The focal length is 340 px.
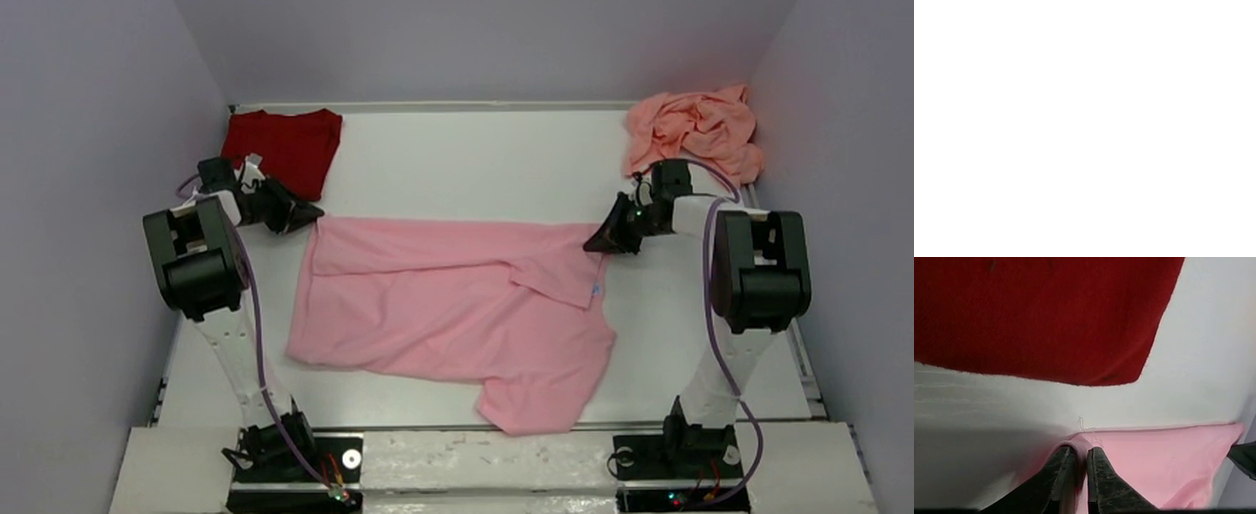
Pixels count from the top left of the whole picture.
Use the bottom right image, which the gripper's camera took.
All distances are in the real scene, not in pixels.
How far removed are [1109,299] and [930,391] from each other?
56 millimetres

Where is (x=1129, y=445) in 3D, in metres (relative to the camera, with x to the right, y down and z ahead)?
(0.030, 0.041, 0.228)

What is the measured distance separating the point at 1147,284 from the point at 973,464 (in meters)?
0.083

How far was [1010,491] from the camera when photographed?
89mm

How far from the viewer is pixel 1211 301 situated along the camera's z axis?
0.263 metres

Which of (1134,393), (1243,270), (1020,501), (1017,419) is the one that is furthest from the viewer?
(1243,270)

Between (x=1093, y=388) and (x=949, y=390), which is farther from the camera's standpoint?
(x=1093, y=388)

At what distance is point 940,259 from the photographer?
60 millimetres

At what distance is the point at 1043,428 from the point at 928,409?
0.055 meters

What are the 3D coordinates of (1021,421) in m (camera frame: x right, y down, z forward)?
(-0.024, 0.014, 0.131)

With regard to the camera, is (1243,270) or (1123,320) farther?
(1243,270)

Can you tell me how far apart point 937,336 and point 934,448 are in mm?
49

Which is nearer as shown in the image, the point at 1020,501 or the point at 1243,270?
the point at 1020,501

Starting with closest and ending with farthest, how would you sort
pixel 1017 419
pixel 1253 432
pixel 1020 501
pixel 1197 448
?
pixel 1020 501, pixel 1017 419, pixel 1197 448, pixel 1253 432

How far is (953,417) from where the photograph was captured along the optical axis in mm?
105

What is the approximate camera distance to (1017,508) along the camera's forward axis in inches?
3.02

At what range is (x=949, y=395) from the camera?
101 mm

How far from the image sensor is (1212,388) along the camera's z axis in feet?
1.213

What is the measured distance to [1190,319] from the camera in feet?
0.789

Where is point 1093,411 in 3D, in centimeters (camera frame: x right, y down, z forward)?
(0.5, 1.4, 17.4)

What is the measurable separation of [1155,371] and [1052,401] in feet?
0.327

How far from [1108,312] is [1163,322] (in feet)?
0.386

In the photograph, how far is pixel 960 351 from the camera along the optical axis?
0.240 feet
